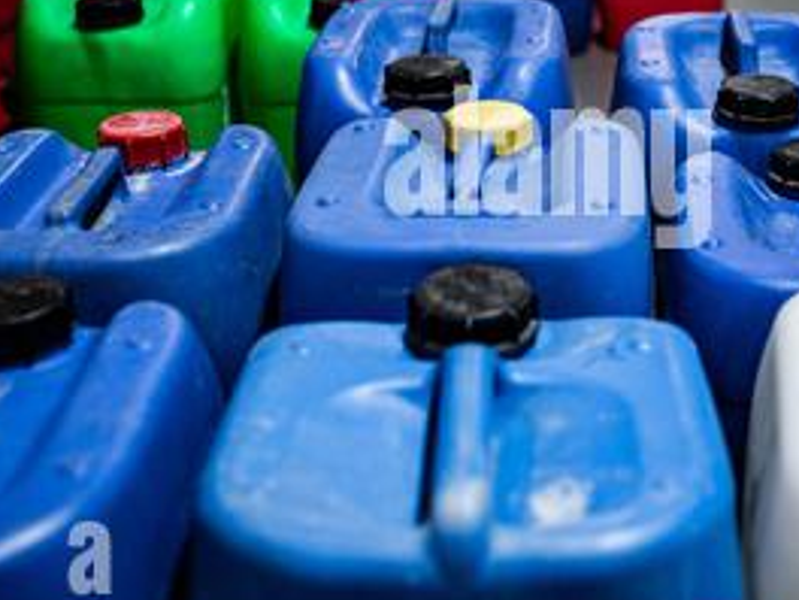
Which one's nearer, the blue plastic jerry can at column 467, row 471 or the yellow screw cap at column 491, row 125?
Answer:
The blue plastic jerry can
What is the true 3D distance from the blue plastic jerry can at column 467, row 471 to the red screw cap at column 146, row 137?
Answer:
53 centimetres
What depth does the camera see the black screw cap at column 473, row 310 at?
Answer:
123 centimetres
